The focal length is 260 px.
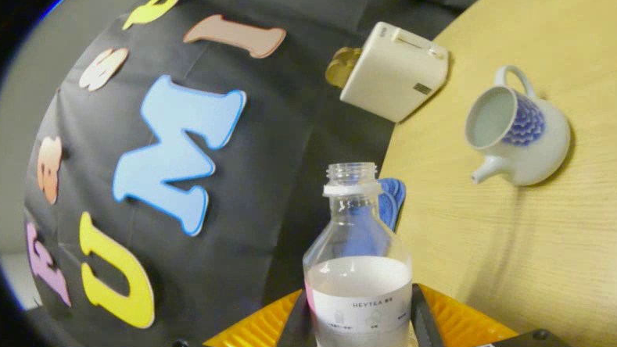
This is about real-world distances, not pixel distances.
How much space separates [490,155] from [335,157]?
43.4 centimetres

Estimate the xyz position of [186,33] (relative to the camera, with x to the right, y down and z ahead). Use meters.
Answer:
(-0.400, -0.481, 0.590)

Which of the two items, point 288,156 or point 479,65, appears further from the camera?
point 288,156

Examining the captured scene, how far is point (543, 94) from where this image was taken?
14.0 centimetres

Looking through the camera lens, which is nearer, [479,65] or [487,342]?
[487,342]

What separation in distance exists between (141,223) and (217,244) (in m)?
0.21

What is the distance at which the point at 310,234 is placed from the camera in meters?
0.53

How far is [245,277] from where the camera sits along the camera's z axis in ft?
1.65

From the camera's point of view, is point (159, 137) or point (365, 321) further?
point (159, 137)

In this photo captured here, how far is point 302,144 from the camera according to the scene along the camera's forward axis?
22.14 inches

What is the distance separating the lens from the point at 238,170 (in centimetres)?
54.2

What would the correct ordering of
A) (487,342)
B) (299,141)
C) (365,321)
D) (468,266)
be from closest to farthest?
(487,342) → (365,321) → (468,266) → (299,141)

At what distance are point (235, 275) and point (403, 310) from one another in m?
0.49

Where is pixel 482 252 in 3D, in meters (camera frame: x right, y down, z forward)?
(0.151, 0.080, 0.171)

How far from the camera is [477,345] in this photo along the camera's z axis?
0.06 metres

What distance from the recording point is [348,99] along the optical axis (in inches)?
19.84

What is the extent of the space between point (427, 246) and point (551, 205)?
0.17 m

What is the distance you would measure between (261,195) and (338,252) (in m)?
0.44

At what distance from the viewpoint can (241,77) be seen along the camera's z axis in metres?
0.57

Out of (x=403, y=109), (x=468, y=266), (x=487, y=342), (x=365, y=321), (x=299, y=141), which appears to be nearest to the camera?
(x=487, y=342)

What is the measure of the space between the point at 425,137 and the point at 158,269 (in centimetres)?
66.8

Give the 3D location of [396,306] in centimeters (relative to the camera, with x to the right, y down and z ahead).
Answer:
(3.9, 7.2, 9.7)

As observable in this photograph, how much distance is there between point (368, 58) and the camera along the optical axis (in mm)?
360
